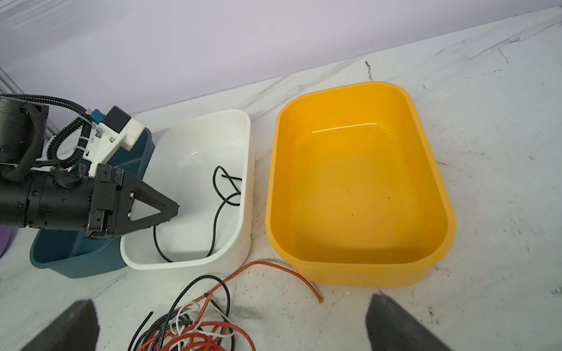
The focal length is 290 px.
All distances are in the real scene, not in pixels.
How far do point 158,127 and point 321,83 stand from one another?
1.154 feet

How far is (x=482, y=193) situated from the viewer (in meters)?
0.351

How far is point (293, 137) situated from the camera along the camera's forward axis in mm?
435

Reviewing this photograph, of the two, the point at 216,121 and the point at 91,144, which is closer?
the point at 91,144

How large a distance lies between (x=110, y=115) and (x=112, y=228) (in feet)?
0.358

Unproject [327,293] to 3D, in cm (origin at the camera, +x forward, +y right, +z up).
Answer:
(32.0, 4.4, -11.2)

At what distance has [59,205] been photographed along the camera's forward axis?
0.756 feet

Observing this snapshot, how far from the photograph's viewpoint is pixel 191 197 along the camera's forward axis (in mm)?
437

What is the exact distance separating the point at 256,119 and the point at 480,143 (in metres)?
0.315

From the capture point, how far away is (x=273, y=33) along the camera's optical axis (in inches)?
21.69

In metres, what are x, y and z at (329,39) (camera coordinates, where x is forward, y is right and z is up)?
(0.563, 0.090, 0.249)

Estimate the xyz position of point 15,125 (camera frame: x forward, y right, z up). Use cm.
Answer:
(20.3, -22.3, 3.9)

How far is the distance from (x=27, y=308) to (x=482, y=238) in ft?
1.917

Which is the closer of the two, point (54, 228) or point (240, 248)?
point (54, 228)

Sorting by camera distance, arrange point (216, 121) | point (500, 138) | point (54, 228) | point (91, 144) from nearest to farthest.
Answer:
point (54, 228) < point (91, 144) < point (500, 138) < point (216, 121)

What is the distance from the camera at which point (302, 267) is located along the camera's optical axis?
0.271 meters

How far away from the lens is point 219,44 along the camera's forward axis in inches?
22.18

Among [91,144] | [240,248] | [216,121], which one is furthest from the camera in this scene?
[216,121]

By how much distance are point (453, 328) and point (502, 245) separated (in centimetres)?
9.1

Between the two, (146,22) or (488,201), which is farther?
(146,22)

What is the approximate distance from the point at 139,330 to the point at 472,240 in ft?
1.167

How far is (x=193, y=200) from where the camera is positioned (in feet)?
1.423

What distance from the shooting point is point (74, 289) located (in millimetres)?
387
